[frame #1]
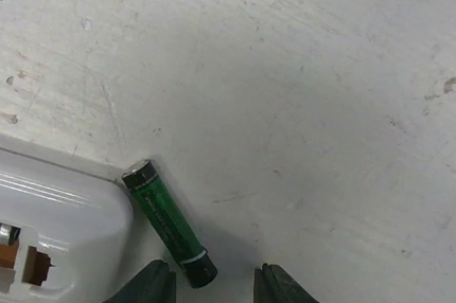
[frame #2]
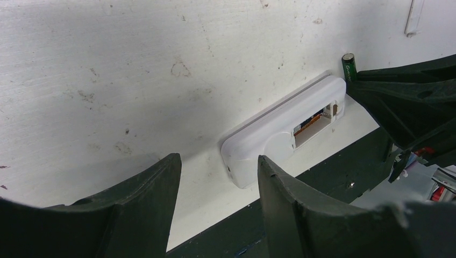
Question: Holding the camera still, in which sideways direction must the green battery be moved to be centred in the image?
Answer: left

